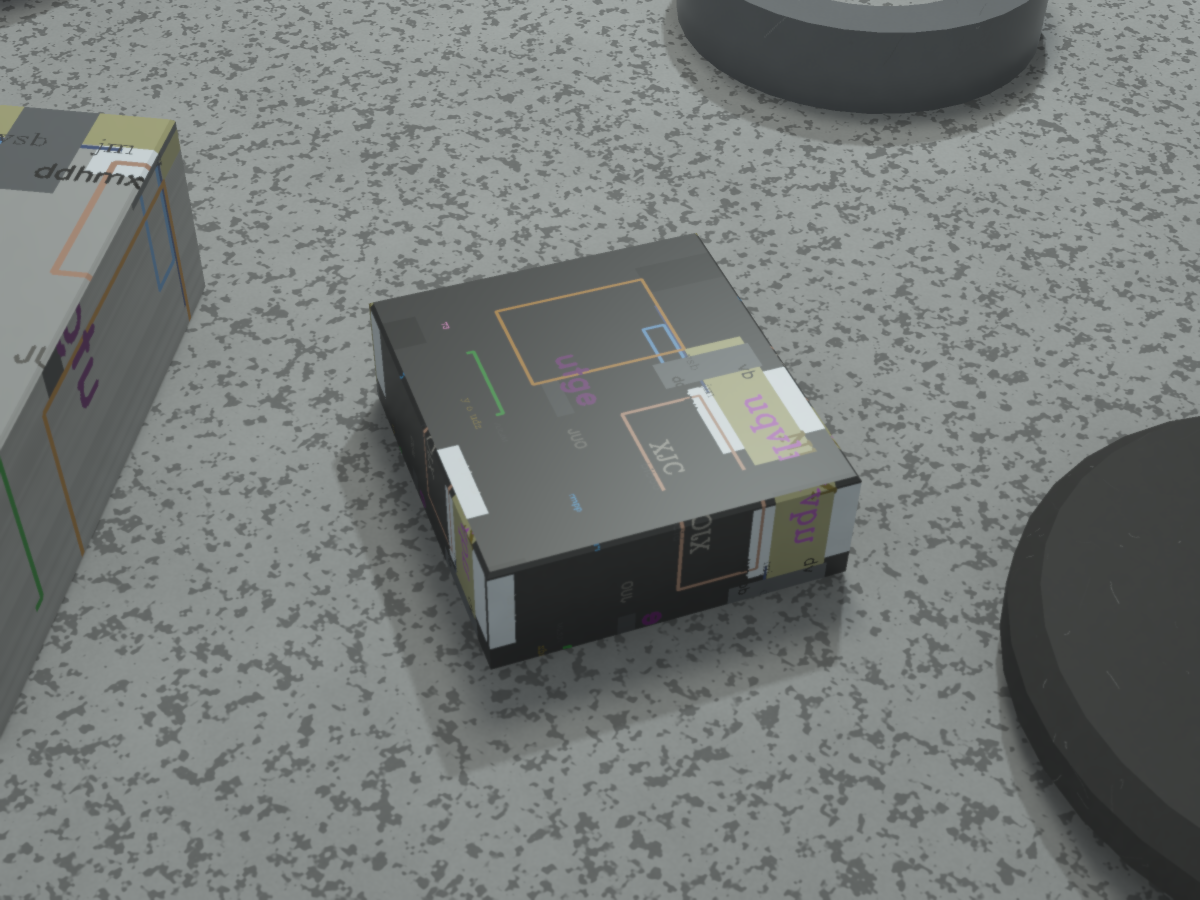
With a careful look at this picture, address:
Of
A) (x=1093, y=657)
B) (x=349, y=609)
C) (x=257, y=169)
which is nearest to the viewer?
(x=1093, y=657)

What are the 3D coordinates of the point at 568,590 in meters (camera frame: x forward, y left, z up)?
(0.310, 0.006, -0.025)

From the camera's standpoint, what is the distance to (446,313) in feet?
1.146

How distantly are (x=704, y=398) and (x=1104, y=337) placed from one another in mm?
110

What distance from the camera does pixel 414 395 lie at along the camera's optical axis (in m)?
0.332

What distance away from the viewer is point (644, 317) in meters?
0.350

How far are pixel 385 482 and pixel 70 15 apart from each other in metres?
0.207

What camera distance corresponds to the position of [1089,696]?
0.294 metres

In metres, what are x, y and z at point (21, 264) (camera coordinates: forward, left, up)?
(0.327, 0.109, 0.035)

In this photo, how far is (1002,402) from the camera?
1.224 ft

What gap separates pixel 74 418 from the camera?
324 millimetres

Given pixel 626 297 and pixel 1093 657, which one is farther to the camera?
pixel 626 297

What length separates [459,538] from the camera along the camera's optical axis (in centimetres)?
31.6

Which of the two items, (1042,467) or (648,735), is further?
(1042,467)

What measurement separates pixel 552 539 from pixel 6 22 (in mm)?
266

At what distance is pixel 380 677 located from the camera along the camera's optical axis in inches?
12.47

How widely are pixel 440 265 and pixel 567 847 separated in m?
0.160
